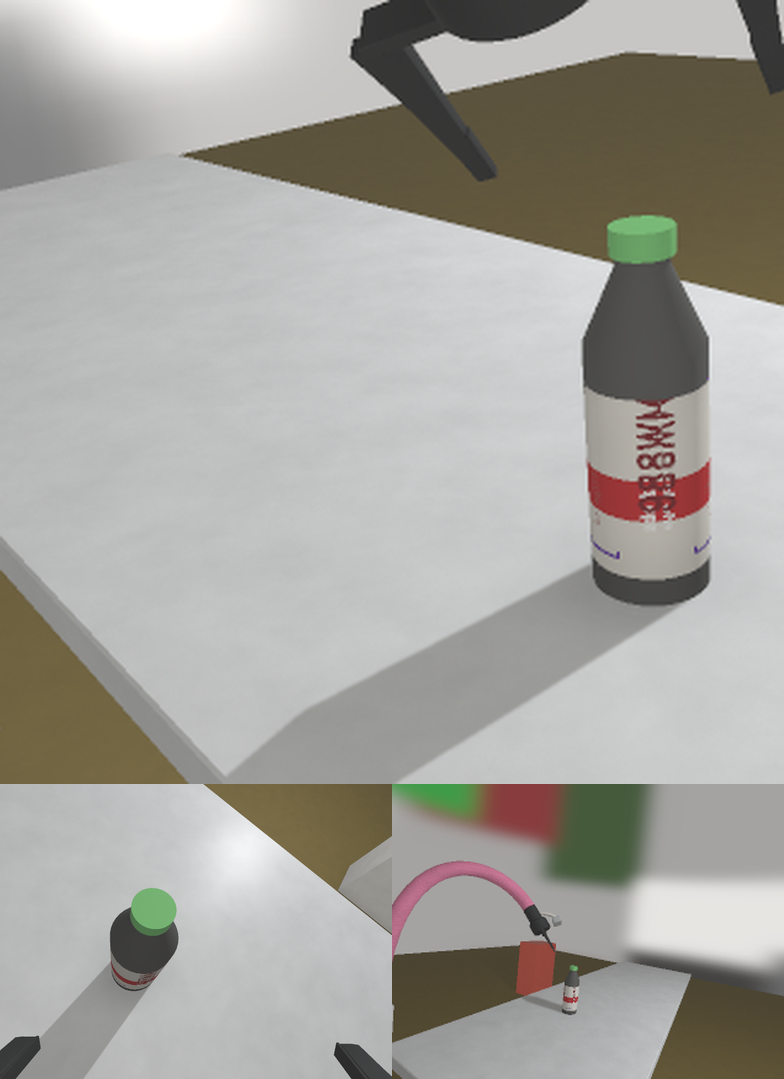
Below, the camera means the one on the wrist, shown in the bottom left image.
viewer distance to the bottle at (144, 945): 19 cm
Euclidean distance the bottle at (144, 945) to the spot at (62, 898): 21 cm
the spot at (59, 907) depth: 33 cm
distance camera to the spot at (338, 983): 42 cm
